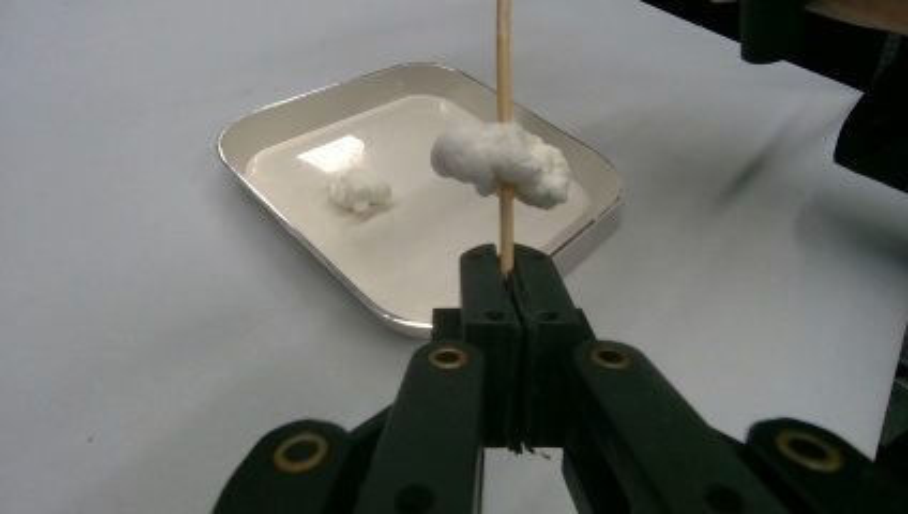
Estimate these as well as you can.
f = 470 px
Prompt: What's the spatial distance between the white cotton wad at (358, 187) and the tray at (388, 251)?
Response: 31 mm

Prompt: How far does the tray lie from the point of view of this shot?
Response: 197 mm

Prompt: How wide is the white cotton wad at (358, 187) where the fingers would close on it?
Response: 27 mm

